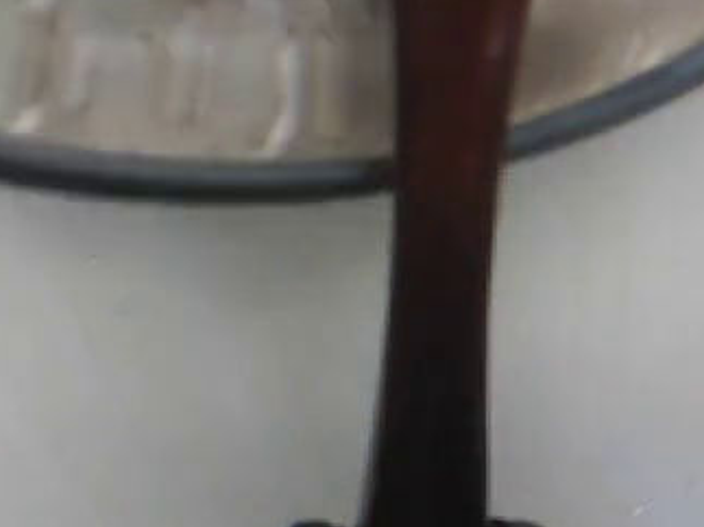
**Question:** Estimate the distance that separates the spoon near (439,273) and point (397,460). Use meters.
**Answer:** about 0.019 meters

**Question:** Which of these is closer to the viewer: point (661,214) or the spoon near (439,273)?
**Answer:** the spoon near (439,273)

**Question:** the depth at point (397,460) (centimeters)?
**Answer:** about 10.0 centimeters

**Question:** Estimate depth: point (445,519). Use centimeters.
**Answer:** about 10.2 centimeters

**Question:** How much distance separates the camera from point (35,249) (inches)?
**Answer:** about 6.3 inches

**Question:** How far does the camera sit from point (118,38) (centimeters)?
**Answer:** about 9.2 centimeters

